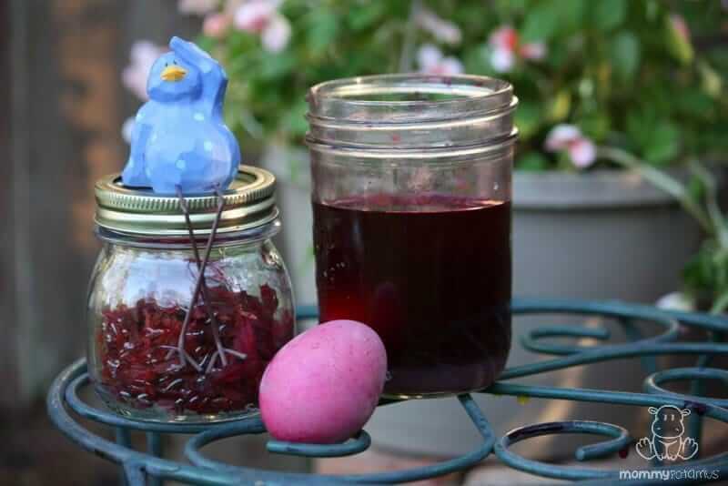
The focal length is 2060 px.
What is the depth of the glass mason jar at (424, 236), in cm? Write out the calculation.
Endpoints: (412, 74), (412, 397)
Actual size ~ 12.2 cm
Apparent size = 397 - 74 = 323 px
Depth = focal length * actual size / apparent size = 2060 * 12.2 / 323 = 77.8 cm
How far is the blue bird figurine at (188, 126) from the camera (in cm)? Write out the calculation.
Endpoints: (176, 37), (176, 194)
Actual size ~ 5.9 cm
Apparent size = 194 - 37 = 157 px
Depth = focal length * actual size / apparent size = 2060 * 5.9 / 157 = 77.4 cm
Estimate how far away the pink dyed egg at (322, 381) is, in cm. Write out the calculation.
Endpoints: (260, 381), (385, 381)
Actual size ~ 4.4 cm
Apparent size = 385 - 260 = 125 px
Depth = focal length * actual size / apparent size = 2060 * 4.4 / 125 = 72.5 cm
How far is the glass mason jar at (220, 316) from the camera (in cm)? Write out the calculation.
Endpoints: (241, 165), (241, 417)
Actual size ~ 9.4 cm
Apparent size = 417 - 165 = 252 px
Depth = focal length * actual size / apparent size = 2060 * 9.4 / 252 = 76.8 cm
